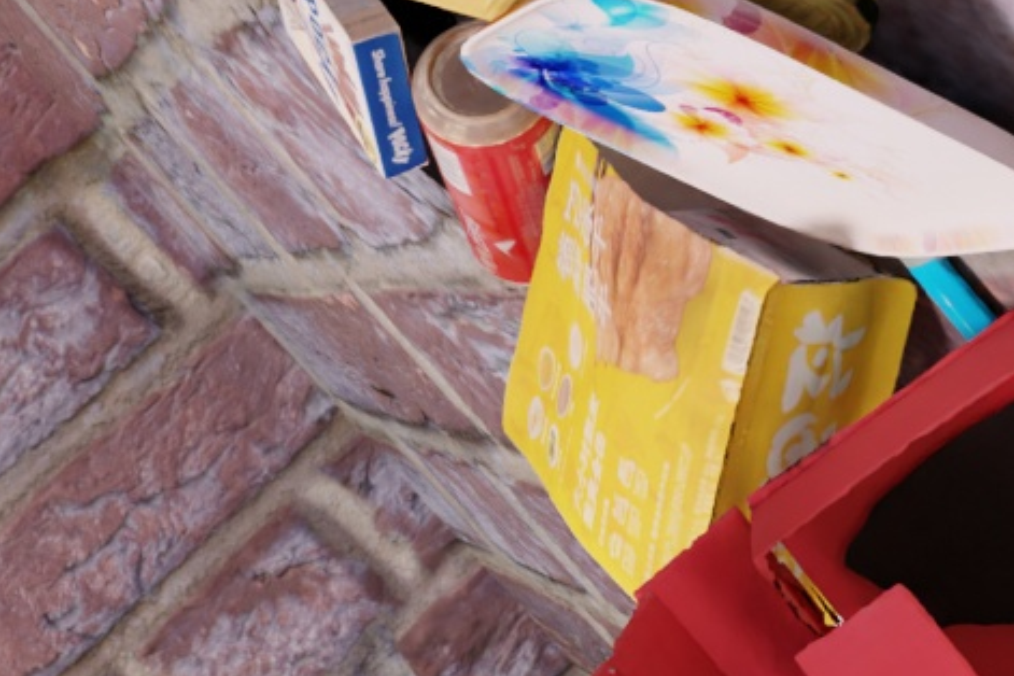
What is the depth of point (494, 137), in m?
0.934
